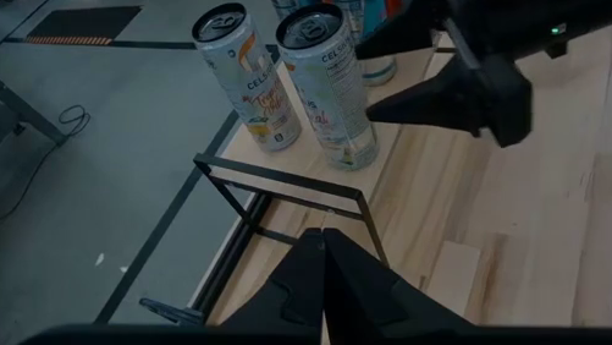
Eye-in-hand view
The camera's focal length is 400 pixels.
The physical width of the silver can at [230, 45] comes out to 53 mm.
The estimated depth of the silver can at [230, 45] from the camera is 340 mm.
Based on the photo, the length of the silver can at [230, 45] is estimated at 155 mm.
